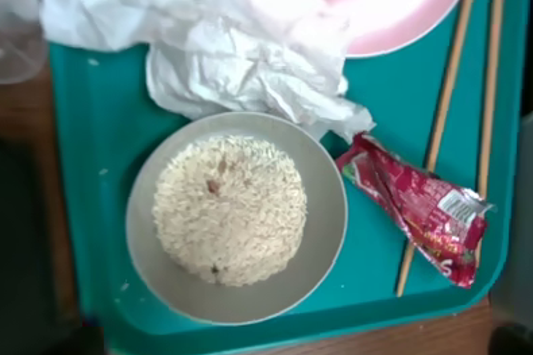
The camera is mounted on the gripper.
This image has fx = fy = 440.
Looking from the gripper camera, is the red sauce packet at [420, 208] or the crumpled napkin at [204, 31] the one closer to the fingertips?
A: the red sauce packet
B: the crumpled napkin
B
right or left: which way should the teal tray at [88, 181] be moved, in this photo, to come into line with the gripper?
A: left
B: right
B
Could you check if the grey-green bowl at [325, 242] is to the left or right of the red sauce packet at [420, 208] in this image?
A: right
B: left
B
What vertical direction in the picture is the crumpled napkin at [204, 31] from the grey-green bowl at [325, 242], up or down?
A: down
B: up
B
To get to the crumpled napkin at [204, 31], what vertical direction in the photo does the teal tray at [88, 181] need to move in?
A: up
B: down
A
